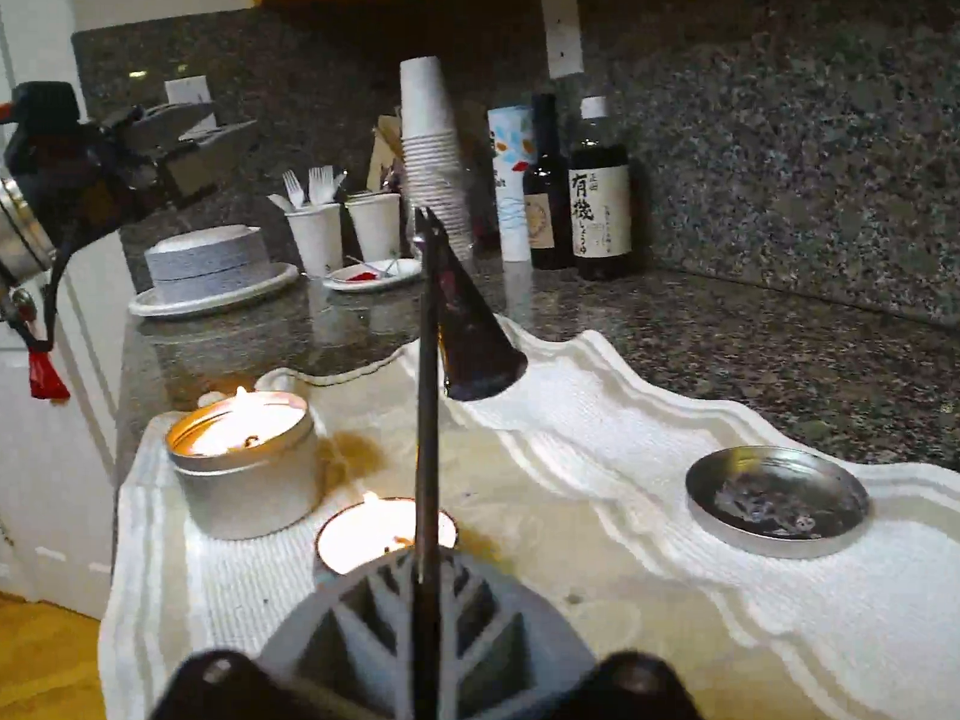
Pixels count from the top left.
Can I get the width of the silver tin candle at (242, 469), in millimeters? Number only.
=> 76
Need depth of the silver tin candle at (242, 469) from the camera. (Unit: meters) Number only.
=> 0.289
